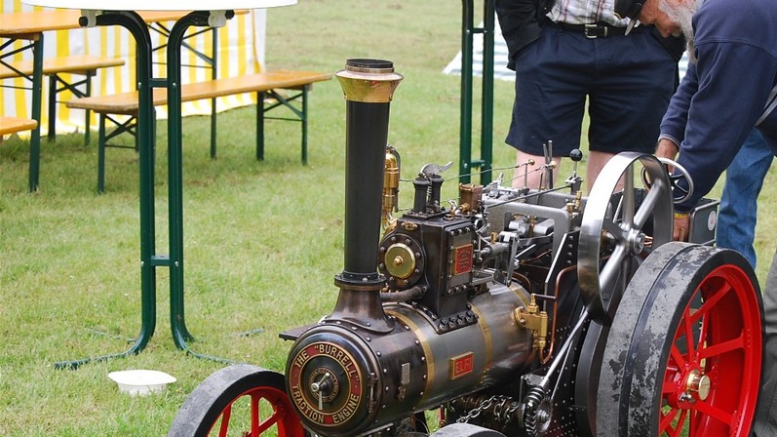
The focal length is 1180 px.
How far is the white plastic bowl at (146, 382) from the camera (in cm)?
483.2
